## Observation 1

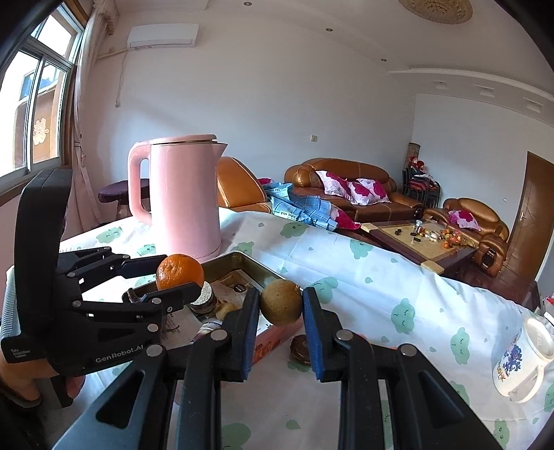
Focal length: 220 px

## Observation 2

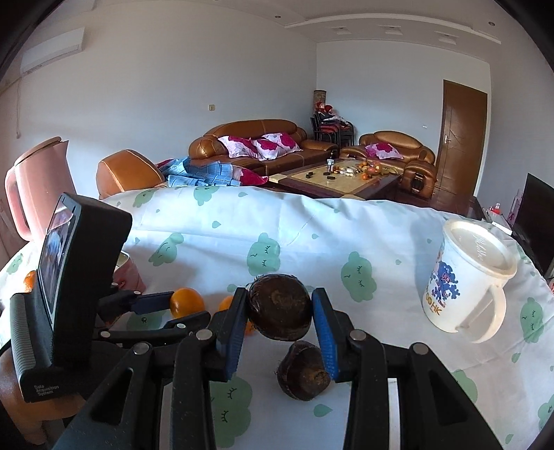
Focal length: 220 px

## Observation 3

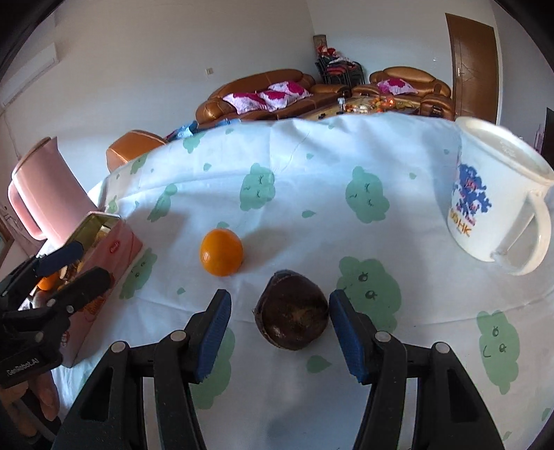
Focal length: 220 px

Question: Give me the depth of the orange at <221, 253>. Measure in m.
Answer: 0.154

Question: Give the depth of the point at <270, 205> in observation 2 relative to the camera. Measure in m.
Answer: 0.298

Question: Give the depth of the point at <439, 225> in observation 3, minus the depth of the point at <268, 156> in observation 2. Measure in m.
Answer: -2.325

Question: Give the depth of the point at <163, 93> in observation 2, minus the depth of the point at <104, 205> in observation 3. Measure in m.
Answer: 1.577

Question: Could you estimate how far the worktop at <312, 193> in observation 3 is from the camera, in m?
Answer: 0.223

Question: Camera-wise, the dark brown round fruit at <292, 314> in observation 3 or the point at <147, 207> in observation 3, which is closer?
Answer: dark brown round fruit at <292, 314> in observation 3

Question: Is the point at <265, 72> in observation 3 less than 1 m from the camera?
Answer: No.

